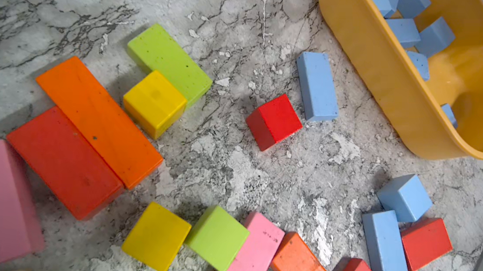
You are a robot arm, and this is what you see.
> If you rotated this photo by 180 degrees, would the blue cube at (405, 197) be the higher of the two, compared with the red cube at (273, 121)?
Yes.
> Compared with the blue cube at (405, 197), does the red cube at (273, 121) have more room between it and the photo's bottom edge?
Yes.
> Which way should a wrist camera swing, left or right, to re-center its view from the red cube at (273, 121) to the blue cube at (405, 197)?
Right.
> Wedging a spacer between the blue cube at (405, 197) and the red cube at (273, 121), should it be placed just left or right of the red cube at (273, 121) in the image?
Right.
